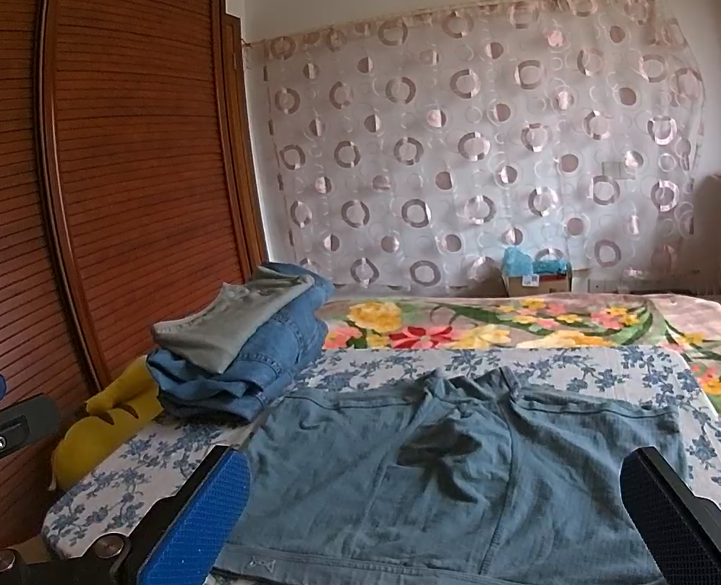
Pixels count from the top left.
Q1. Which is at less depth: the spot at 218,66 or the spot at 609,286?
A1. the spot at 218,66

Q2. What's the range from the camera to the spot at 61,184 (meters)?
A2. approximately 0.84 m

Q3. What's the z-distance of the spot at 505,58 from the camera (meters)?
A3. approximately 1.88 m

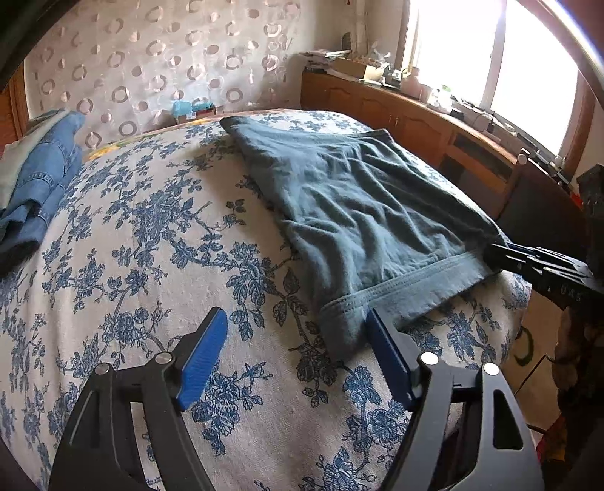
Q4. Which is at less depth: the spot at 441,158 or the spot at 319,347?
A4. the spot at 319,347

Q5. What's the range from the camera to the spot at 435,349 (meters)?
A5. approximately 0.12 m

Q6. What's the z-distance of the spot at 219,227 from the camera (meters)?
A6. approximately 0.17 m

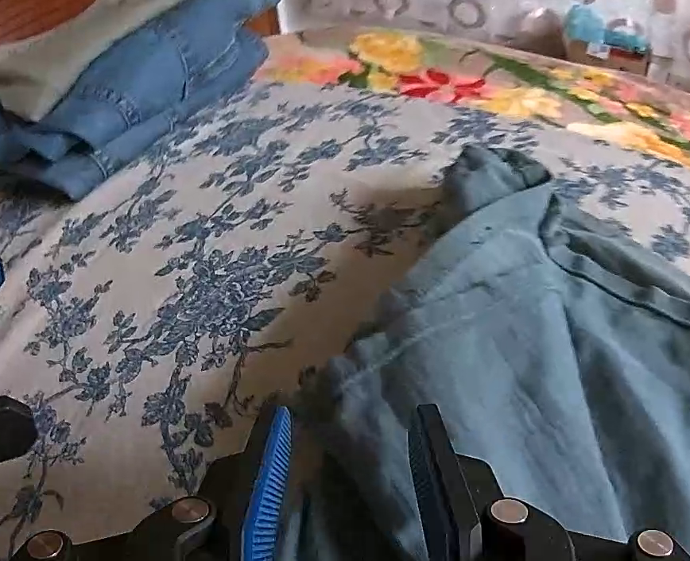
Q7. Which is at less depth: the spot at 474,254 or the spot at 110,230?
A7. the spot at 474,254

Q8. What's the range from the camera to the spot at 323,142 (meters)?
A8. approximately 0.32 m

Q9. What's the z-distance of the spot at 680,228 from the camera (meters)?
A9. approximately 0.23 m

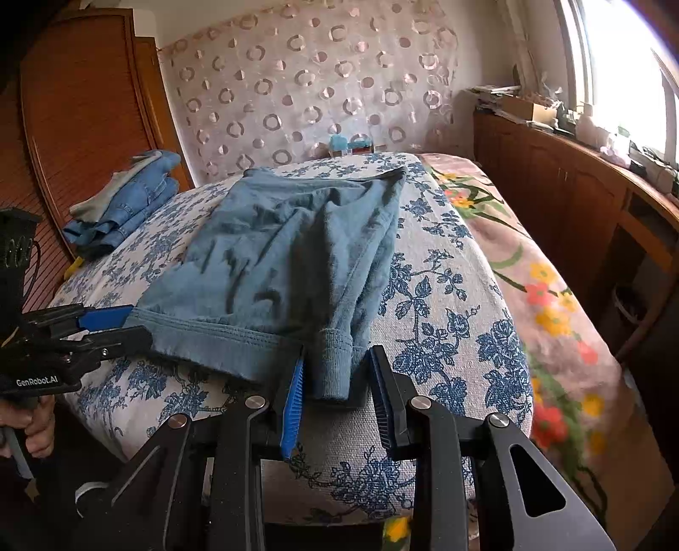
Q10. Which is at less depth: the spot at 291,333 or the spot at 537,232?
A10. the spot at 291,333

Q11. What's the range from the camera to the spot at 376,86 (meters)?
A11. approximately 1.49 m

Q12. What's the z-distance of the spot at 245,140 from the camera (meters)?
A12. approximately 1.80 m

